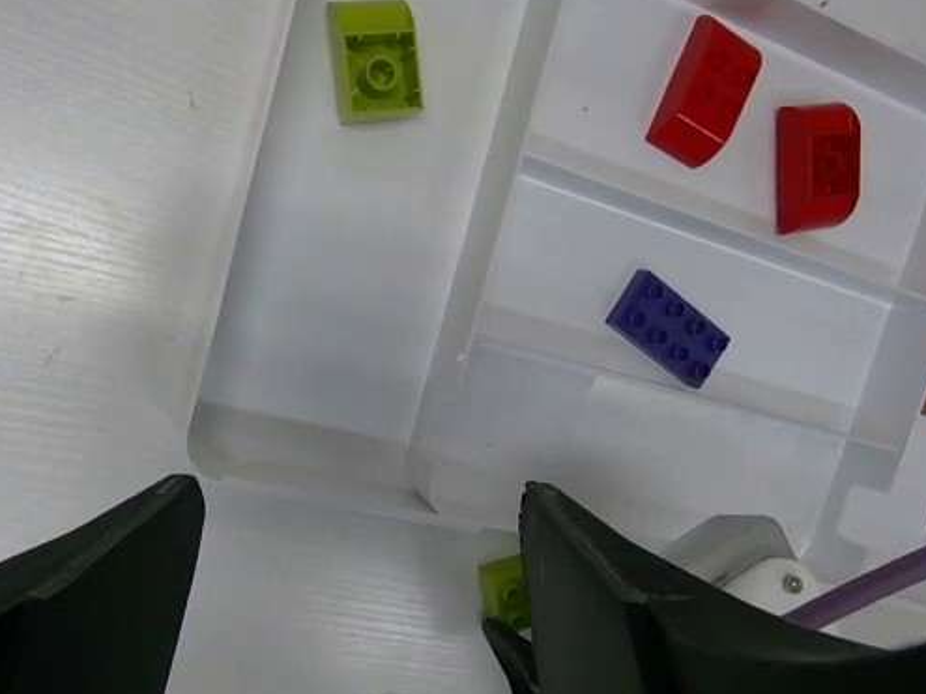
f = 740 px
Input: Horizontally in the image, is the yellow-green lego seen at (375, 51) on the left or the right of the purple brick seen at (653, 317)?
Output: left
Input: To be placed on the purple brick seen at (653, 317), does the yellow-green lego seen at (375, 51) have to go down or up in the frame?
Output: down
